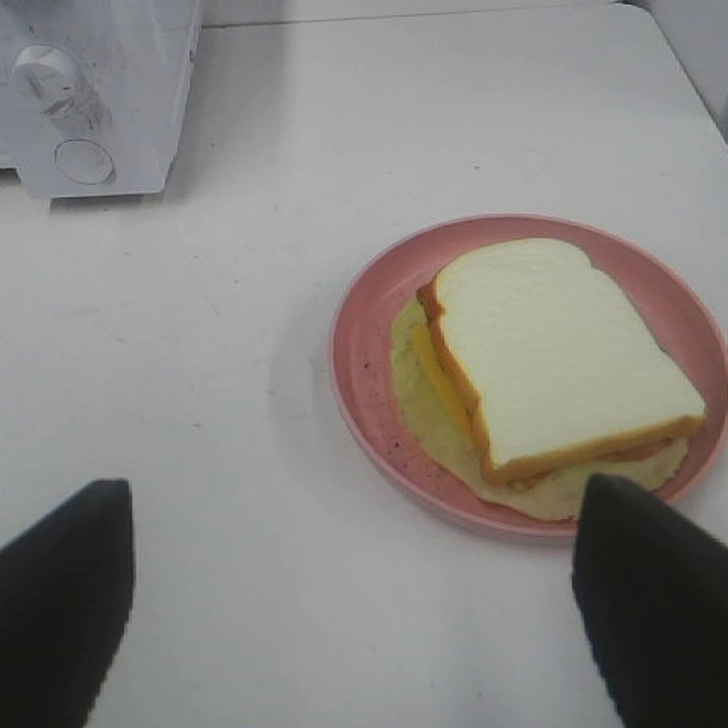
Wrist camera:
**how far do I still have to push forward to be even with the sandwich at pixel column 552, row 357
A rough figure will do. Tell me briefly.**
242 millimeters ahead.

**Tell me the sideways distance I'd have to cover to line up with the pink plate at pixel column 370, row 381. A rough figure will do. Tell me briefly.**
Roughly 15 millimeters right.

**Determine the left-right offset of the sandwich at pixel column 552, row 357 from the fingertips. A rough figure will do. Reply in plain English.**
103 millimeters right to line up with the sandwich at pixel column 552, row 357.

